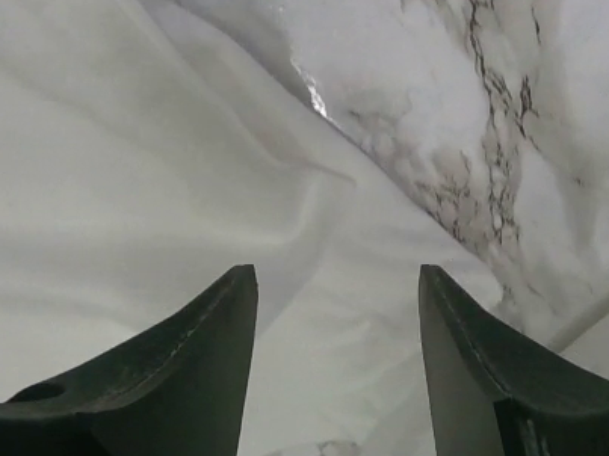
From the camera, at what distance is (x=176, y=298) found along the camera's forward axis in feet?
0.765

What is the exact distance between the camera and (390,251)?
23.9cm

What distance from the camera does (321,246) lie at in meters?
0.234

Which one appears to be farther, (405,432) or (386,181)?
(405,432)

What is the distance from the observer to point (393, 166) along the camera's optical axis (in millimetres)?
225

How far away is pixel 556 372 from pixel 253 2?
0.502 feet

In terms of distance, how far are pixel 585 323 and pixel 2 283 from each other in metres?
0.252

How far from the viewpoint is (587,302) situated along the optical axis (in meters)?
0.274

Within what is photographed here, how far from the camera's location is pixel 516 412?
0.061 metres

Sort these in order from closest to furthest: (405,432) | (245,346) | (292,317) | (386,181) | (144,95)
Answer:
(245,346), (144,95), (386,181), (292,317), (405,432)

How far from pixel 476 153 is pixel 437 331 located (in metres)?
0.129

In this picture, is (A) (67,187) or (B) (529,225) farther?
(B) (529,225)

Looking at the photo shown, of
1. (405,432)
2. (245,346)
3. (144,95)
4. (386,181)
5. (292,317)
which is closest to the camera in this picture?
(245,346)

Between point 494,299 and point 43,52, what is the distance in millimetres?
199

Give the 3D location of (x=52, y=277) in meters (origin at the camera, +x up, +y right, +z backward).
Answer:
(-0.017, -0.089, -0.219)

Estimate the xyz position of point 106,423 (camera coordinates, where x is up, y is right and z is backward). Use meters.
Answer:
(-0.021, -0.021, -0.065)

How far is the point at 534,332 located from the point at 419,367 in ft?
0.192

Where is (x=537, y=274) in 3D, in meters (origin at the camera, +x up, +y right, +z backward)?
(-0.021, 0.105, -0.261)

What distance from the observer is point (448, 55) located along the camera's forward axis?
0.208 meters

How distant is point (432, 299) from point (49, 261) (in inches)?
5.84

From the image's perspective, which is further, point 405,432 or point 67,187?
point 405,432

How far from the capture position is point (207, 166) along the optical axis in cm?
21.2

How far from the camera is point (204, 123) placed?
20.4 cm
